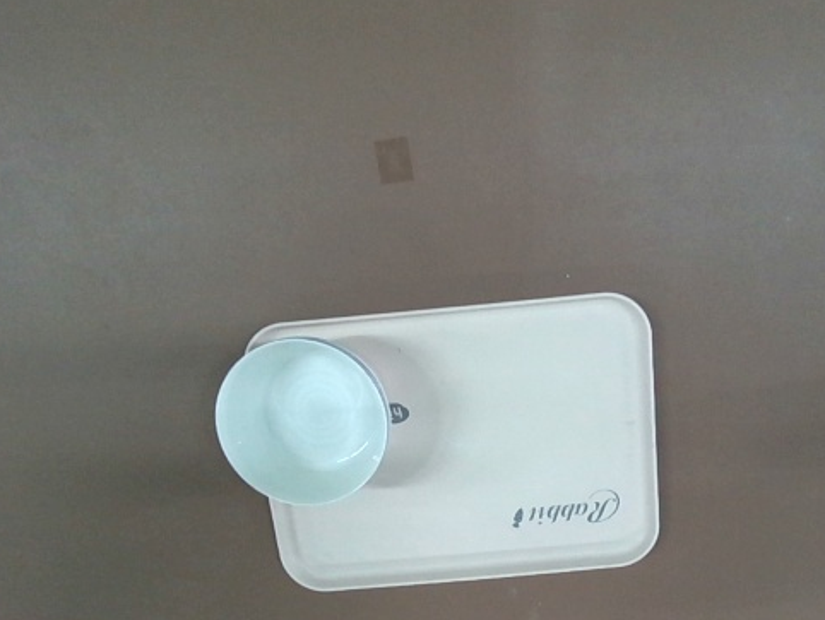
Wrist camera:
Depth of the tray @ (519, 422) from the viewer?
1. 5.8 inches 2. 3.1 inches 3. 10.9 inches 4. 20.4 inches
4.
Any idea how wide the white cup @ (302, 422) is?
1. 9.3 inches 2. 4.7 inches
2.
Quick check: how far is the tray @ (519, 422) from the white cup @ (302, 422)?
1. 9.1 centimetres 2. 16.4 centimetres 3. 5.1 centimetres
2.
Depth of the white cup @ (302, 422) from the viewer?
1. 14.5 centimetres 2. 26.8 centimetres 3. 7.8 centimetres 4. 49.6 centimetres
4.
